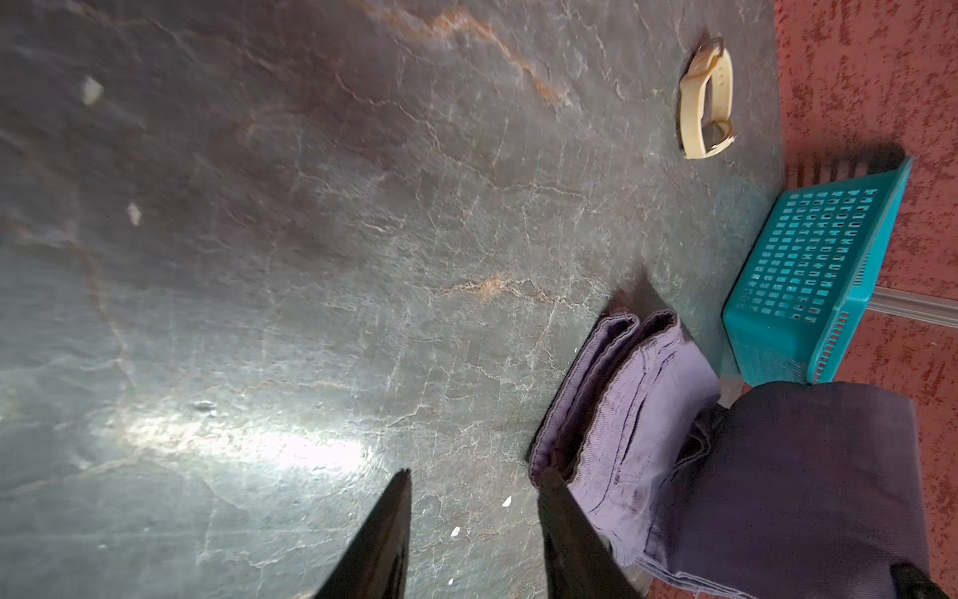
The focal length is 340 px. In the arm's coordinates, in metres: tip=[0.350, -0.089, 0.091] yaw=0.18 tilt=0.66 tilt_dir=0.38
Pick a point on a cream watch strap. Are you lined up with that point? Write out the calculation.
Cream watch strap: pixel (710, 67)
Going straight down, the gripper lands at: (365, 366)
Error right in the image ≈ 0.251 m
Error up in the image ≈ 0.141 m
Image right, in the arm's axes = (cos(yaw), sin(yaw)) = (cos(0.18), sin(0.18)) = (0.984, 0.179)
Image up, in the arm's axes = (-sin(yaw), cos(yaw)) = (-0.179, 0.984)
Move = error right * image right + error up * image up = 0.251 * (0.984, 0.179) + 0.141 * (-0.179, 0.984) = (0.222, 0.184) m
Target = tip + move = (0.350, -0.089) + (0.222, 0.184) = (0.572, 0.095) m
Length of the move = sqrt(0.222^2 + 0.184^2) = 0.288 m
Lined up (within 0.02 m)? 0.288 >= 0.02, so no
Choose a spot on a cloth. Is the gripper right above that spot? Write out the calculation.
Cloth: pixel (660, 468)
Going straight down, the gripper lands at: (365, 366)
Error right in the image ≈ 0.291 m
Error up in the image ≈ -0.209 m
Image right, in the arm's axes = (cos(yaw), sin(yaw)) = (cos(0.18), sin(0.18)) = (0.984, 0.179)
Image up, in the arm's axes = (-sin(yaw), cos(yaw)) = (-0.179, 0.984)
Move = error right * image right + error up * image up = 0.291 * (0.984, 0.179) + (-0.209) * (-0.179, 0.984) = (0.324, -0.154) m
Target = tip + move = (0.350, -0.089) + (0.324, -0.154) = (0.674, -0.243) m
Length of the move = sqrt(0.324^2 + (-0.154)^2) = 0.359 m
Lined up (within 0.02 m)? 0.359 >= 0.02, so no
